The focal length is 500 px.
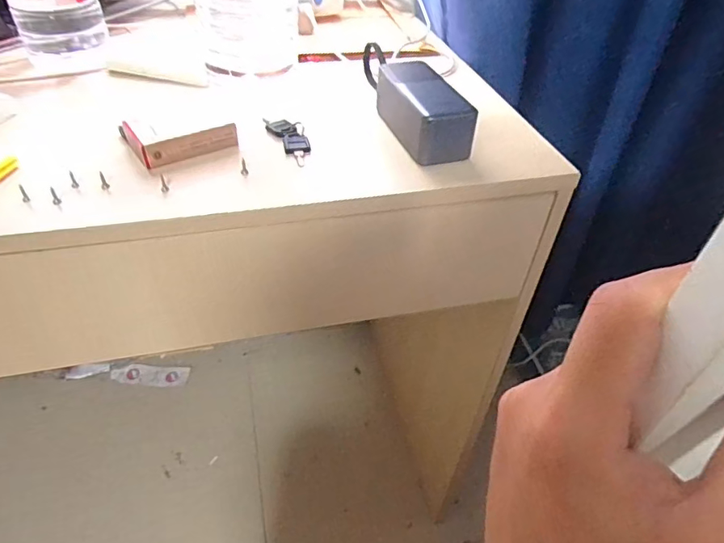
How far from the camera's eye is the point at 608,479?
135 millimetres

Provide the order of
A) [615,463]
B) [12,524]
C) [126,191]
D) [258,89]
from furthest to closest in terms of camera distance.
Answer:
[12,524], [258,89], [126,191], [615,463]

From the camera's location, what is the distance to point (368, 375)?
1.198 metres

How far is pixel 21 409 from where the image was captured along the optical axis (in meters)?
1.126

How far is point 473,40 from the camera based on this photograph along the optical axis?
0.672m

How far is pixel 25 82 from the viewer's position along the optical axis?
0.565 m

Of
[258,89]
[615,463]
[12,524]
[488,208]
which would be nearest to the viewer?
[615,463]

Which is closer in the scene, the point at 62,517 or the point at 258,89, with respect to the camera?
the point at 258,89

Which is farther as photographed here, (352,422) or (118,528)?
(352,422)

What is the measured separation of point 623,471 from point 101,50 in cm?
71.7

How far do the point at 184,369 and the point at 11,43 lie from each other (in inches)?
31.36

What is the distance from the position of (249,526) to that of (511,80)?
895 mm

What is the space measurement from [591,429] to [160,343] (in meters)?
0.418

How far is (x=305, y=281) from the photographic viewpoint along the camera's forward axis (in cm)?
49.3

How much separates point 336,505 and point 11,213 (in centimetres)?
82.7

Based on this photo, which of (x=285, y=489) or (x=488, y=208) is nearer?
(x=488, y=208)

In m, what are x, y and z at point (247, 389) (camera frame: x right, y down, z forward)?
(-0.268, 0.277, 1.172)

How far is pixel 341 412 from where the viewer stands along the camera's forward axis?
3.738 ft

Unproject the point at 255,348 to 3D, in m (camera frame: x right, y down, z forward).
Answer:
(-0.262, 0.190, 1.236)

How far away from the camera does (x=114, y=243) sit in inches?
15.99

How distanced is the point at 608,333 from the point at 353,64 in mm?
565

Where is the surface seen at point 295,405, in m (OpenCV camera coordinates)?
(-0.152, 0.305, 1.141)

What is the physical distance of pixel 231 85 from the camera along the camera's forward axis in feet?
1.844
